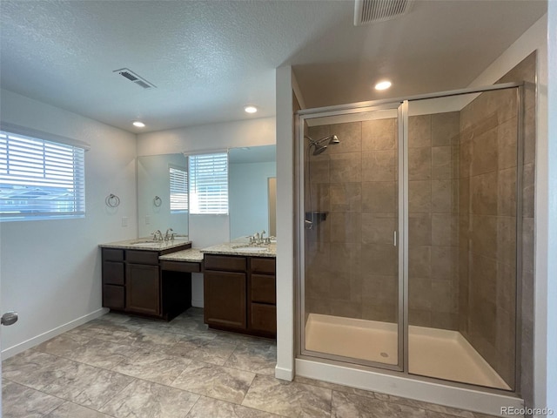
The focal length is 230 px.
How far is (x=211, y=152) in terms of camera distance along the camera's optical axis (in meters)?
3.11

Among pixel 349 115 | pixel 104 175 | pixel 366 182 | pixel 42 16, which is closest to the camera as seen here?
pixel 42 16

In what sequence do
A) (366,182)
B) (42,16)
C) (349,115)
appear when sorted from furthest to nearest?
(366,182), (349,115), (42,16)

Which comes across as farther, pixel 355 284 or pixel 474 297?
pixel 355 284

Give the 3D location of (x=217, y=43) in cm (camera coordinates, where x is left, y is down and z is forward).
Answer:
(43, -115, 161)

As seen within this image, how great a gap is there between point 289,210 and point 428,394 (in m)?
1.66

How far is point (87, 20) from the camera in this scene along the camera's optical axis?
1.41 m

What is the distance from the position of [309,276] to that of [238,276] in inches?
28.4

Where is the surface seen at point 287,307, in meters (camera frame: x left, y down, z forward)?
(-0.07, 0.80, 1.86)

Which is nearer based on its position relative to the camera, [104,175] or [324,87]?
[324,87]

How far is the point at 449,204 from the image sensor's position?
232cm

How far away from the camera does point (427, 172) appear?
2.35m

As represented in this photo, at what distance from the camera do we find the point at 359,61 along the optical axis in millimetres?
1813

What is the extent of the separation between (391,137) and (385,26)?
0.94 meters

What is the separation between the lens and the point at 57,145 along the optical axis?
101 inches

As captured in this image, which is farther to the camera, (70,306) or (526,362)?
(70,306)

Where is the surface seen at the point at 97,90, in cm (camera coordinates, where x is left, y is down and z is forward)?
(170, -112, 218)

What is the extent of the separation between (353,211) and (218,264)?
1.59 metres

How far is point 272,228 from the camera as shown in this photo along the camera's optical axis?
9.48 feet

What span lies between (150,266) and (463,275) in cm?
336

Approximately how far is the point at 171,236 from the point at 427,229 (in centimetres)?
325

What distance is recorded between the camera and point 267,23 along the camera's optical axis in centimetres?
145

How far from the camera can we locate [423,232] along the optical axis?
7.85 ft
